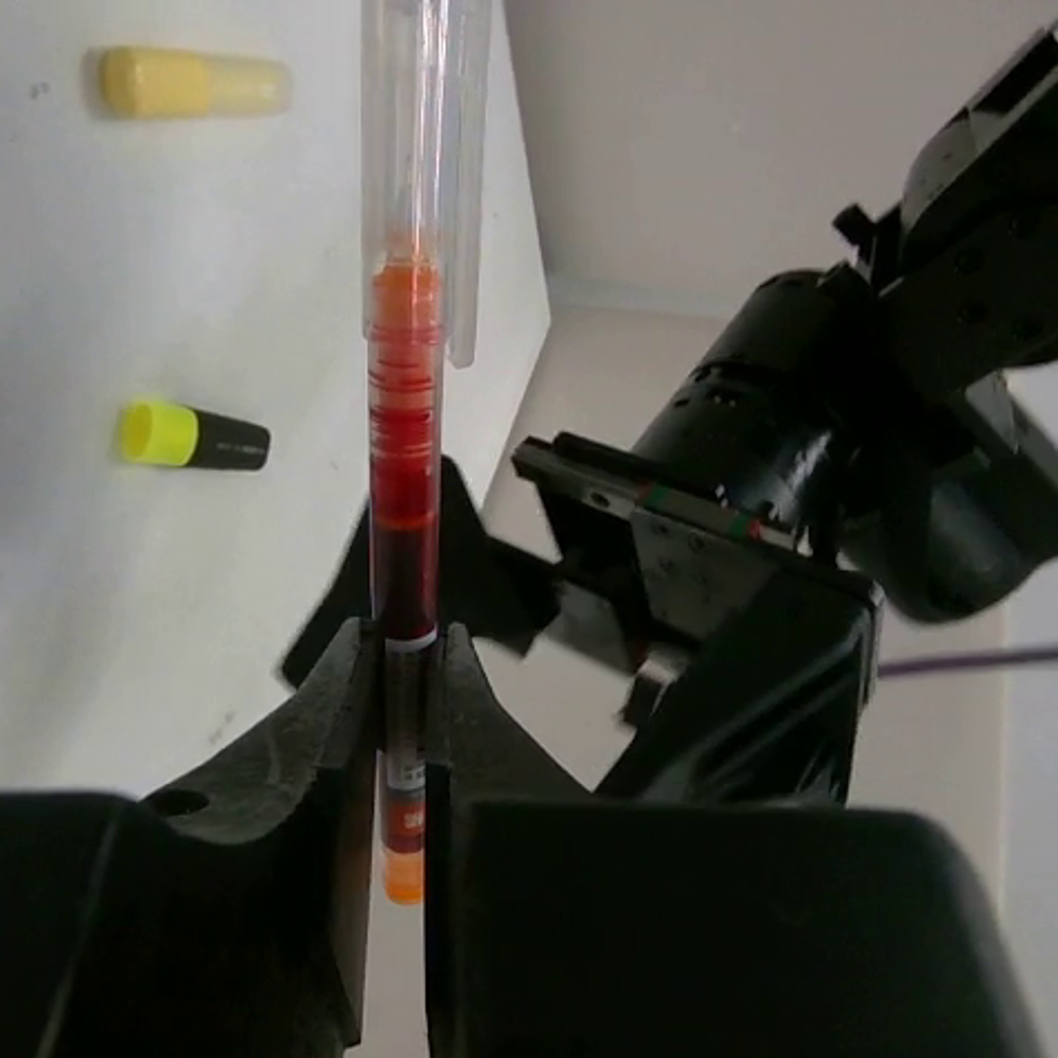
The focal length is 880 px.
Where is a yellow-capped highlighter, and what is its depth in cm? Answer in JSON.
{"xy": [145, 83], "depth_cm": 32.1}
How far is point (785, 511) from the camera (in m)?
0.24
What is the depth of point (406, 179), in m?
0.10
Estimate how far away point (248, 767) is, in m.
0.08
